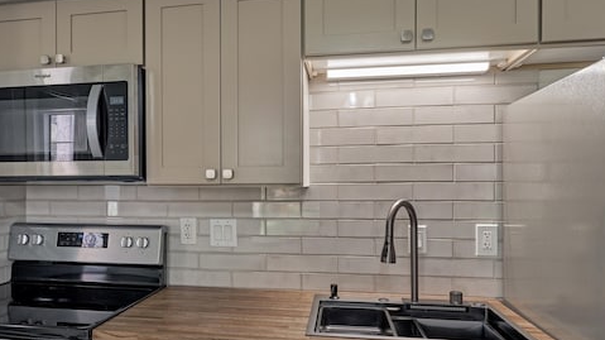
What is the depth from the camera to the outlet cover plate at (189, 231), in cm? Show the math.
Opposite edges: (188, 217), (188, 244)
Actual size parallel to the image plane ≈ 12.0 cm
Size in pixels = 244 − 217 = 27 px
Focal length ≈ 480 px
Depth = focal length × actual size / size in pixels = 480 × 12.0 / 27 = 213.3 cm
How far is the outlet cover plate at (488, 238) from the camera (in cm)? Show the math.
Opposite edges: (486, 223), (486, 256)
Actual size parallel to the image plane ≈ 12.9 cm
Size in pixels = 256 − 223 = 33 px
Depth = focal length × actual size / size in pixels = 480 × 12.9 / 33 = 187.6 cm
